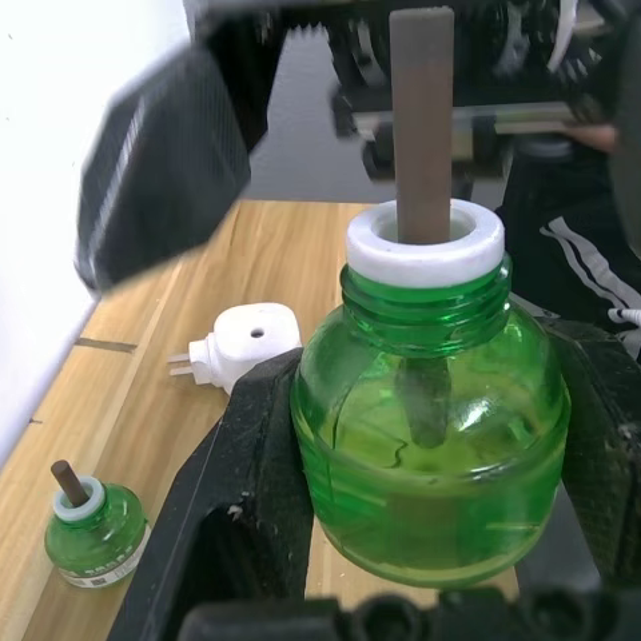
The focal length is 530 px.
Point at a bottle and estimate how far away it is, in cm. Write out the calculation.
Position in the image: (430, 397)
Endpoints: (294, 424), (557, 363)
Apparent span = √((557 - 294)² + (424 - 363)²) = 270 px
True span ≈ 3.9 cm
Distance = focal length · true span / apparent span = 530 · 3.9 / 270 = 7.7 cm
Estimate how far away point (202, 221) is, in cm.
8.5
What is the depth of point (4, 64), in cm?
28.9
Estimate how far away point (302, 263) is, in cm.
45.0
